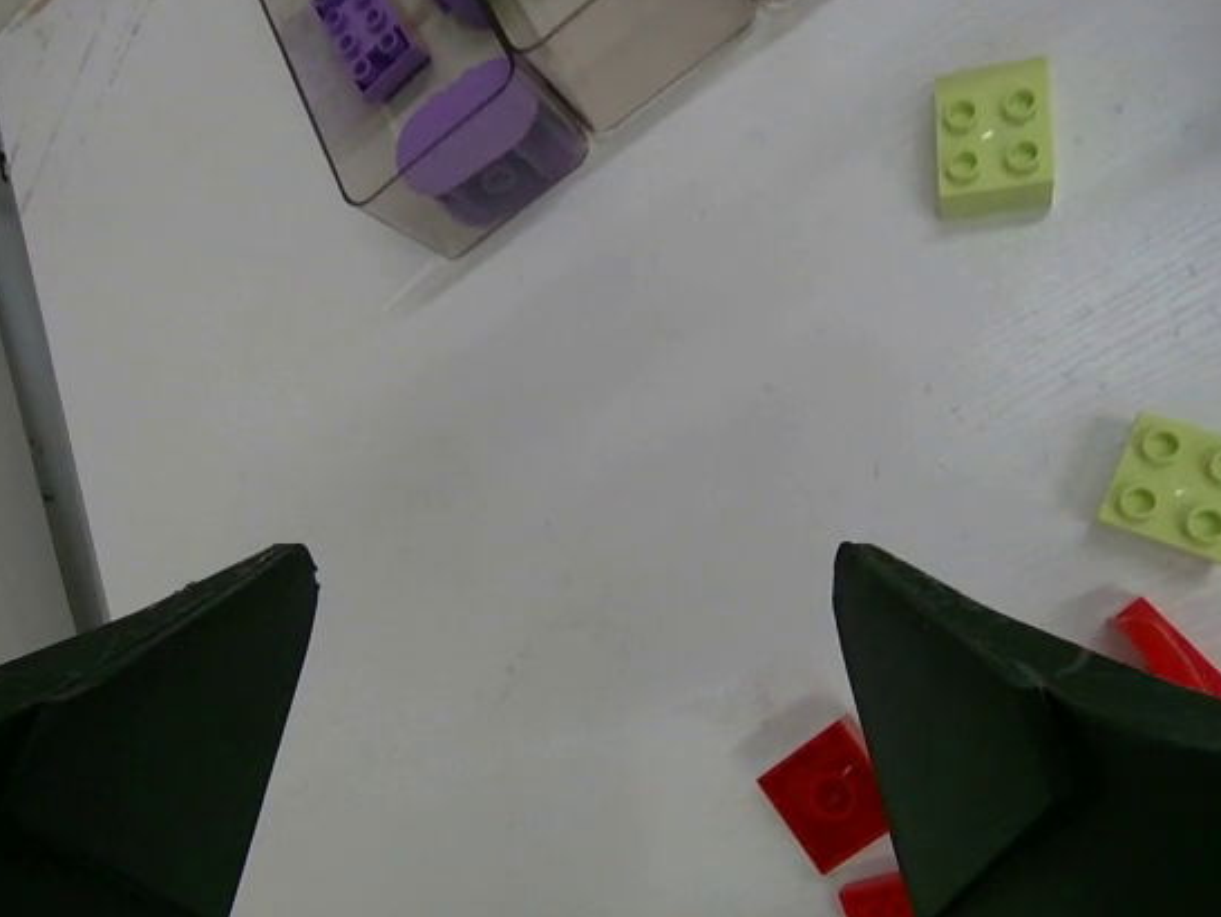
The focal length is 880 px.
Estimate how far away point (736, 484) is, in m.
0.296
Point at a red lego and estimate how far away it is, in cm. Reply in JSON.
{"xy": [821, 788], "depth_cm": 25.2}
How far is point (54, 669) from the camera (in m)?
0.092
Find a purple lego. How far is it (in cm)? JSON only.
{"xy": [354, 7], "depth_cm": 37.3}
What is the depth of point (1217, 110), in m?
0.250
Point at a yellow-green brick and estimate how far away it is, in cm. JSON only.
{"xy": [994, 108], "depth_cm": 25.9}
